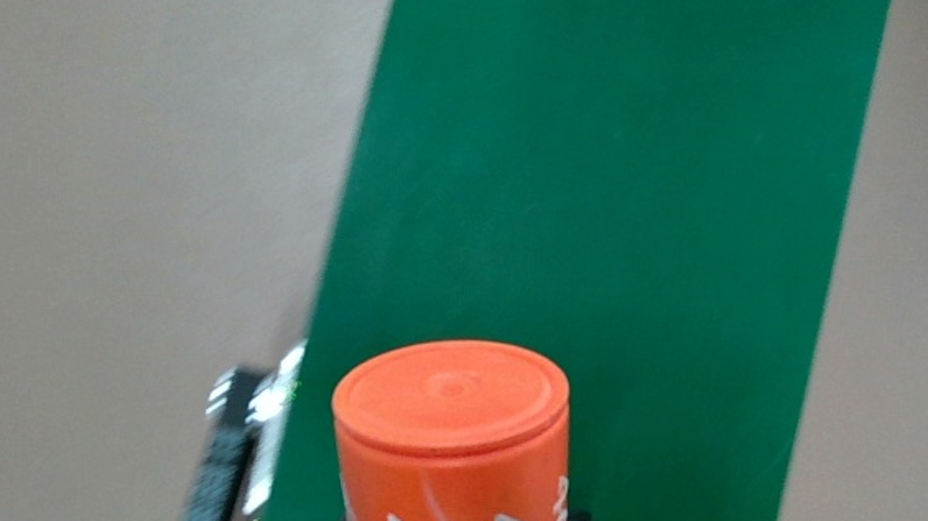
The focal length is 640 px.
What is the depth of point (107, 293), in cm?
24.0
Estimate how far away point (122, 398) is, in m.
0.24
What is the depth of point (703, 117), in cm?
19.1
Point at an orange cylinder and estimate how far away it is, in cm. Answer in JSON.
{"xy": [453, 428], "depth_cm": 10.9}
